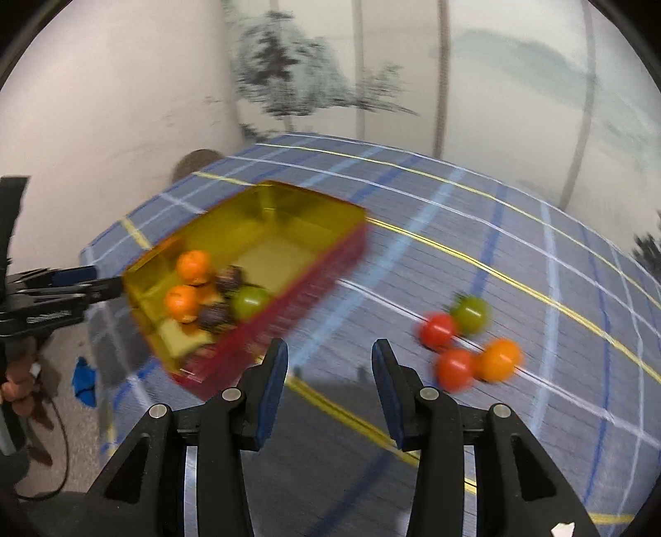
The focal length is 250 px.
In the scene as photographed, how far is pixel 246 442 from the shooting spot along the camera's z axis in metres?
0.062

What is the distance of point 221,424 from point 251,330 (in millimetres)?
112

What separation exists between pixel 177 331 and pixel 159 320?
3.3 cm

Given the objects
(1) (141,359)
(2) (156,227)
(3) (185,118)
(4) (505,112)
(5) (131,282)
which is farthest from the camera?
(3) (185,118)

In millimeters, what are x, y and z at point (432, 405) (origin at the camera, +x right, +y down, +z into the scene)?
(33, 39, 68)

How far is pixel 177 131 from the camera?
1241 millimetres

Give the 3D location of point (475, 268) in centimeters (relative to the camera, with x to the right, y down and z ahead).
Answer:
(16.8, -1.4, 25.6)

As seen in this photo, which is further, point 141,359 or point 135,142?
point 135,142

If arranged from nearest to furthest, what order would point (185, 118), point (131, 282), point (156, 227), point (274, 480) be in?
1. point (274, 480)
2. point (131, 282)
3. point (156, 227)
4. point (185, 118)

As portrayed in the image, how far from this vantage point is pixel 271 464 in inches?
5.38

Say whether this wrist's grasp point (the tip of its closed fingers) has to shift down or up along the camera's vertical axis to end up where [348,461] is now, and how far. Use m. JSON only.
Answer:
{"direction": "down", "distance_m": 0.084}

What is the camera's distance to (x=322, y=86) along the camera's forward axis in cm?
102.1

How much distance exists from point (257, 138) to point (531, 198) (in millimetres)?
1690

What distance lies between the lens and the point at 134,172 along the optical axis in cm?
114.1

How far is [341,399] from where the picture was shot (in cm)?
17.1

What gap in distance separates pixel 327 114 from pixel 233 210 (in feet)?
3.727

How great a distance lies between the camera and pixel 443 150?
2.464 ft

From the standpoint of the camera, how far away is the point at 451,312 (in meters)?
0.196

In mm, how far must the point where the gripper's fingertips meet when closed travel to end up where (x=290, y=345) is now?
86

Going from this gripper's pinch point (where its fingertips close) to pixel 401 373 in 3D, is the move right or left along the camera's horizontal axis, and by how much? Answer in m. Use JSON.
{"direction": "right", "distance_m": 0.026}

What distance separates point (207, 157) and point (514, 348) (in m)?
1.851

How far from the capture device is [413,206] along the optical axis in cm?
35.2

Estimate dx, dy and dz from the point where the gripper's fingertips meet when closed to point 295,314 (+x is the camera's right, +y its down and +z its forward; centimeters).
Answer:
(-2.8, -0.8, 8.0)

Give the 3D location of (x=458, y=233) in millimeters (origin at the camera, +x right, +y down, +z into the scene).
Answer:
(174, -63, 304)

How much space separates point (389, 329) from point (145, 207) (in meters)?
0.552

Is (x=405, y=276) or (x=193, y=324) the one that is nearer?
(x=193, y=324)
